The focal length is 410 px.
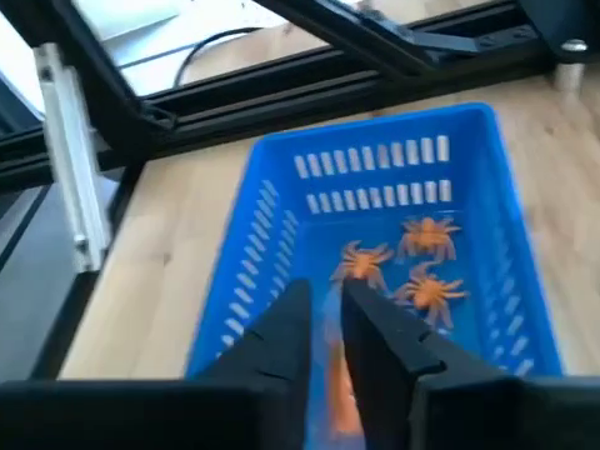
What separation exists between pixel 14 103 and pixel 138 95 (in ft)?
6.980

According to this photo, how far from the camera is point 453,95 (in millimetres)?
276

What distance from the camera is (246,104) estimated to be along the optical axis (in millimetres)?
327

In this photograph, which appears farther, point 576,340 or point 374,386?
point 576,340

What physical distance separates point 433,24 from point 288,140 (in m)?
0.178

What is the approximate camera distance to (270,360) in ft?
0.207

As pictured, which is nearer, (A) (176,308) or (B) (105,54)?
(A) (176,308)

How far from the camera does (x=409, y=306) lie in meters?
0.186

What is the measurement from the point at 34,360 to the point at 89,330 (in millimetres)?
40

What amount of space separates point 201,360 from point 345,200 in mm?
119

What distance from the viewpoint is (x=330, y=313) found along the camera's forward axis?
199mm

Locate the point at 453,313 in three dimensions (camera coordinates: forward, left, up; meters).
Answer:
(0.179, -0.067, -0.039)

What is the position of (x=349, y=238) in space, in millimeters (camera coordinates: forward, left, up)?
(223, -27, -7)

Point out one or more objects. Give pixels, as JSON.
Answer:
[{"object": "orange spider", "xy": [336, 374]}]

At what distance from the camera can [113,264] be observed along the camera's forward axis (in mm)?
271

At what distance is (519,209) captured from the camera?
0.140m

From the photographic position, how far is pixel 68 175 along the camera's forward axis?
26.7 centimetres

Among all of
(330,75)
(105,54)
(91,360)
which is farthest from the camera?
(330,75)
